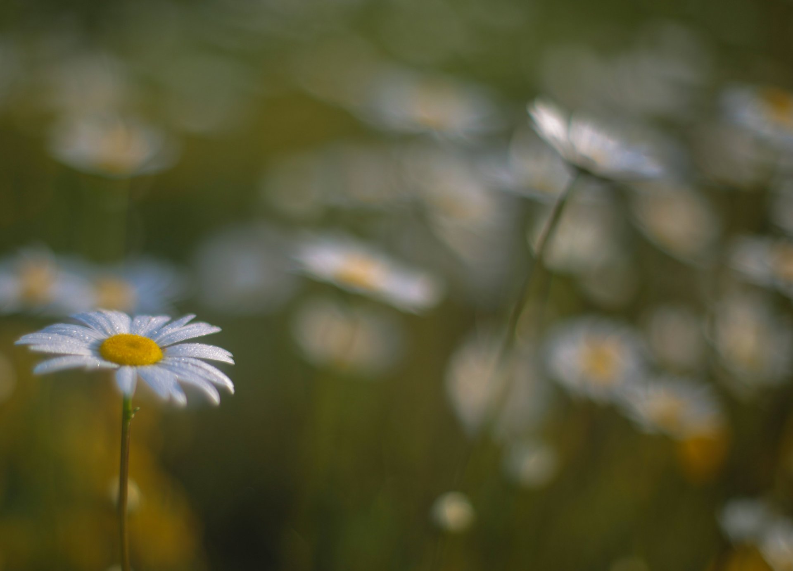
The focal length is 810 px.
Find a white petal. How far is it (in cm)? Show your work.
Location: (71, 364)
Opposite edges: (33, 369), (116, 365)
Size in the image = √((116 - 33)² + (369 - 365)²) = 83 px
Physical size ≈ 1.7 cm
Distance = focal length · physical size / size in the image = 810 · 1.7 / 83 = 16.6 cm
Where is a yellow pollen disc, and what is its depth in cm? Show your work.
Location: (130, 350)
Opposite edges: (99, 347), (162, 353)
Size in the image = √((162 - 99)² + (353 - 347)²) = 63 px
Physical size ≈ 1.4 cm
Distance = focal length · physical size / size in the image = 810 · 1.4 / 63 = 18.0 cm
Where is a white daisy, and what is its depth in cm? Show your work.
Location: (136, 352)
Opposite edges: (23, 336), (232, 363)
Size in the image = √((232 - 23)² + (363 - 336)²) = 211 px
Physical size ≈ 4.7 cm
Distance = focal length · physical size / size in the image = 810 · 4.7 / 211 = 18.0 cm
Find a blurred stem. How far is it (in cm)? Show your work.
Location: (535, 265)
Opposite edges: (499, 359), (576, 170)
Size in the image = √((576 - 499)² + (359 - 170)²) = 204 px
Physical size ≈ 5.9 cm
Distance = focal length · physical size / size in the image = 810 · 5.9 / 204 = 23.4 cm
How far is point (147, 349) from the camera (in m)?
0.183
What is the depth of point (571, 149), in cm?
24.4
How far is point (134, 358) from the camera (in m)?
0.179
